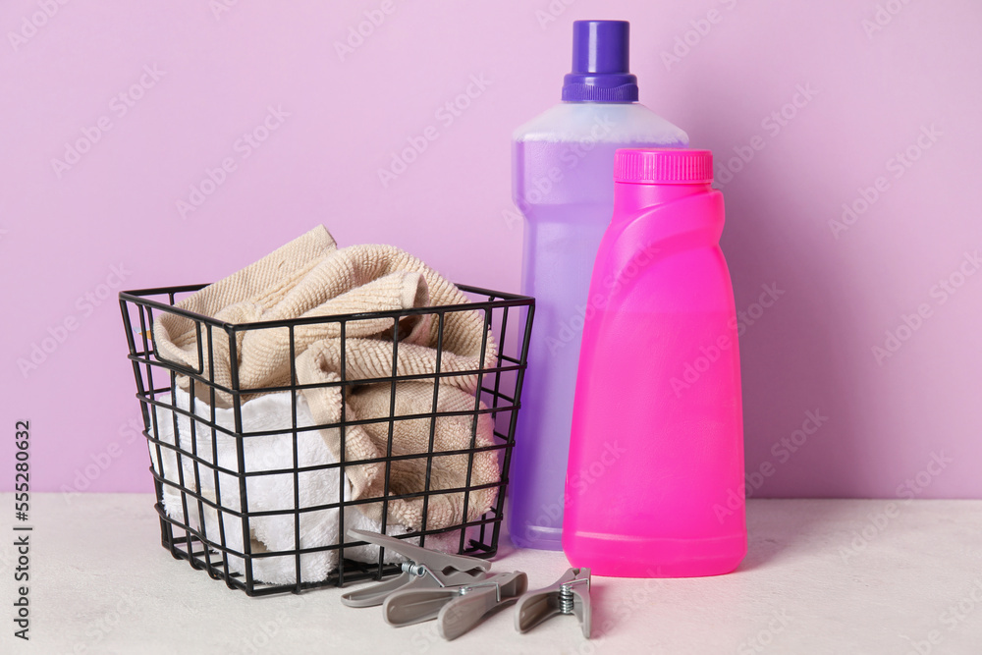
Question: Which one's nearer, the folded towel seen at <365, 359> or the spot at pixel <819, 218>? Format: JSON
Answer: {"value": "folded towel seen at <365, 359>"}

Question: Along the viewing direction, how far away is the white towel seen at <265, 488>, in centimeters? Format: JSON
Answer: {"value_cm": 69.1}

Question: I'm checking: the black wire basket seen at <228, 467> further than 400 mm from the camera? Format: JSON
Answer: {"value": true}

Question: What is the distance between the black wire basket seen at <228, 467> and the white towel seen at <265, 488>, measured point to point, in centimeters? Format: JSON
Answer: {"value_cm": 2.5}

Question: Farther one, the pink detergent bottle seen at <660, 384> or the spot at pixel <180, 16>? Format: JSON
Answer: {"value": "spot at pixel <180, 16>"}

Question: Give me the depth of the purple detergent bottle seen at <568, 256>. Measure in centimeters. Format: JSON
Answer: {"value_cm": 76.6}

